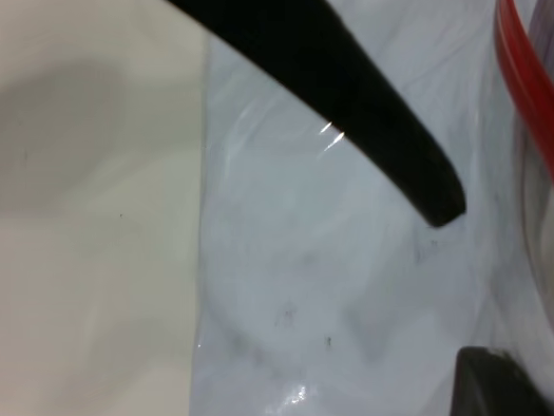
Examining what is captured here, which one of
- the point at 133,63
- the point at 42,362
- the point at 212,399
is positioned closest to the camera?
the point at 212,399

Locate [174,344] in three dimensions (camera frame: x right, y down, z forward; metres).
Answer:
(-0.047, 0.062, 0.291)

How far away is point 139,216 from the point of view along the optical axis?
1.108ft

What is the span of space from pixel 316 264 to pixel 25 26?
0.33m

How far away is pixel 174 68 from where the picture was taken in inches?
14.88

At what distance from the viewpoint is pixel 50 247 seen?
36.2 centimetres

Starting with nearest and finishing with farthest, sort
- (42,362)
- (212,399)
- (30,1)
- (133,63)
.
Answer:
(212,399), (42,362), (133,63), (30,1)

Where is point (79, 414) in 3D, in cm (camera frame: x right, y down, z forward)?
(-9.3, 9.8, 30.2)

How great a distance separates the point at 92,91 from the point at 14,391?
0.19 m

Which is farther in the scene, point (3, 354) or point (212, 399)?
point (3, 354)

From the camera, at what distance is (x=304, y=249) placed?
0.931 feet

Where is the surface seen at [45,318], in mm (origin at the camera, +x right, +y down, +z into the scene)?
(-123, 59, 340)

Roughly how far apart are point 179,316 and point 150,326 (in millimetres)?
17

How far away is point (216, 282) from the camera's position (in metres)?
0.30

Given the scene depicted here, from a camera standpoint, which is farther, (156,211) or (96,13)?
(96,13)

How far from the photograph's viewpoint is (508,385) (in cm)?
10.5

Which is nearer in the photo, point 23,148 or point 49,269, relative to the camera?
point 49,269

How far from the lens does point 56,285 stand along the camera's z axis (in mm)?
347

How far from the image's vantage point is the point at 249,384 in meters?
0.27

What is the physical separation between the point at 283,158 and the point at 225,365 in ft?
0.33

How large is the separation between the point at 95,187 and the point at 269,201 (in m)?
0.12

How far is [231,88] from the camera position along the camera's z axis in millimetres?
349

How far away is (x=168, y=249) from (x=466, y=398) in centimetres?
22.6
